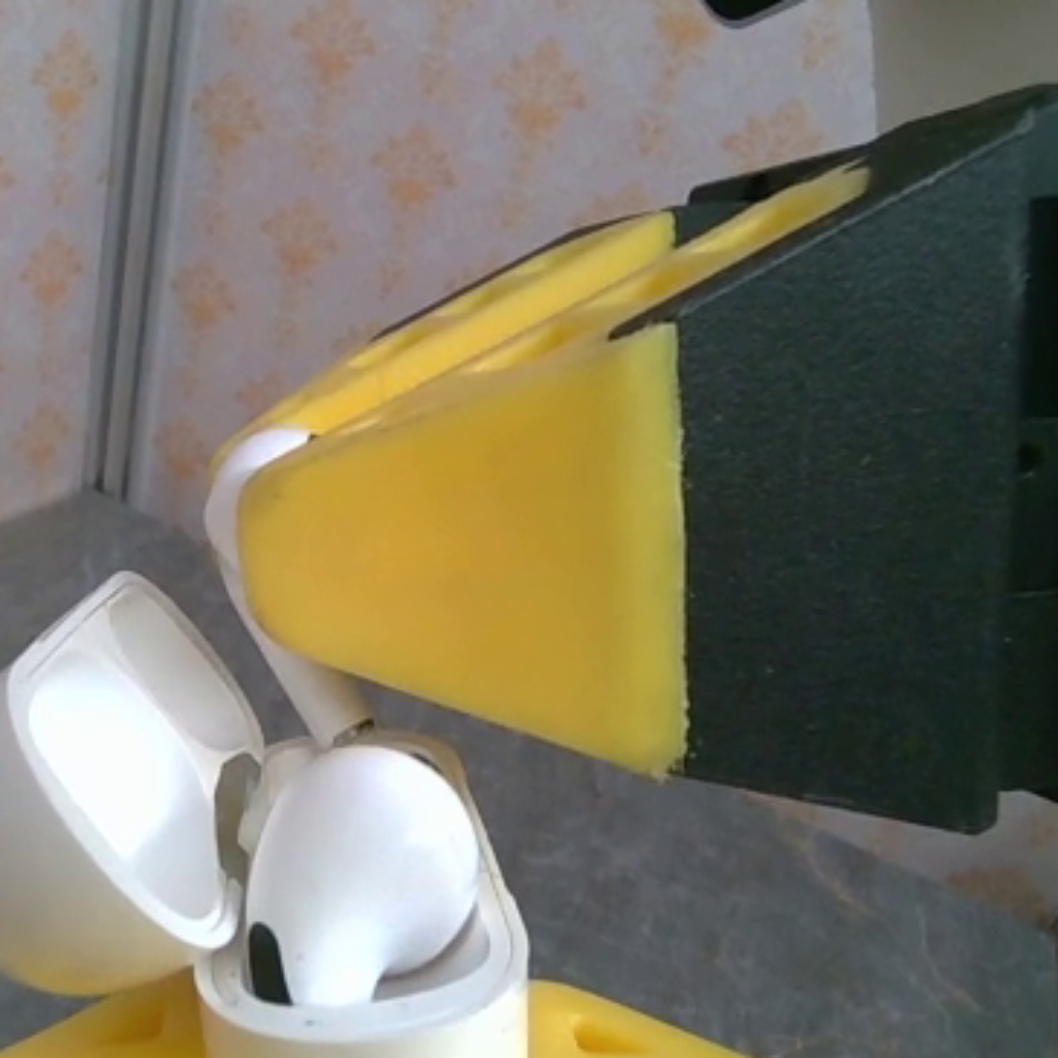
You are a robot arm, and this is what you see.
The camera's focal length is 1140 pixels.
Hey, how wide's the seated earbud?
1.5 centimetres
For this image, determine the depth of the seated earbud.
7.3 centimetres
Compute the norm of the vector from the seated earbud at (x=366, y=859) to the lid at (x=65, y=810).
2.0 centimetres
